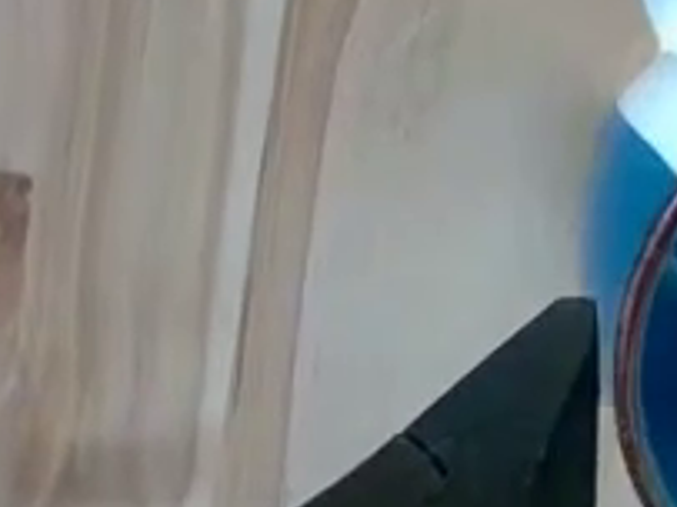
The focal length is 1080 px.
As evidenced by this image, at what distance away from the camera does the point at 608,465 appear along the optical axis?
251 mm

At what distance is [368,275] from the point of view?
0.242 m

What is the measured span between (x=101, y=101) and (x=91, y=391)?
64 millimetres

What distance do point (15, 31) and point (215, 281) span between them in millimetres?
63

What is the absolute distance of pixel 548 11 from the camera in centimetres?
22.0

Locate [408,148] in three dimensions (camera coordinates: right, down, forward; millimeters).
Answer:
(15, -22, 232)

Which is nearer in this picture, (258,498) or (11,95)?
(11,95)

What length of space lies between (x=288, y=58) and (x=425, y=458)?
0.166 meters

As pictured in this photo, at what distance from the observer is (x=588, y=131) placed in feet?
0.745

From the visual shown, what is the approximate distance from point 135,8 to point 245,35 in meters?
0.022

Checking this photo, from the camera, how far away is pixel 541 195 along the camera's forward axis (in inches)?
9.16

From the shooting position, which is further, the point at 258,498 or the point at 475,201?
the point at 258,498

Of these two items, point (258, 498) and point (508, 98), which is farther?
point (258, 498)

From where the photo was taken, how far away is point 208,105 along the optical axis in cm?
23.3

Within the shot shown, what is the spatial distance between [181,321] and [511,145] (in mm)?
80

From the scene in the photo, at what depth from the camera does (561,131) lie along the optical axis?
0.228 metres

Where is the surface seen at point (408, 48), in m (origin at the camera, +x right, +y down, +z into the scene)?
(0.015, -0.043, 0.226)

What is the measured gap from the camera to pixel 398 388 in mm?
249

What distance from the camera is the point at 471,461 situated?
2.83 inches

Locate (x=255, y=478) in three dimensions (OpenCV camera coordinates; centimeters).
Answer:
(-1.7, 5.0, 25.9)

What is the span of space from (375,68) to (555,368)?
0.491ft
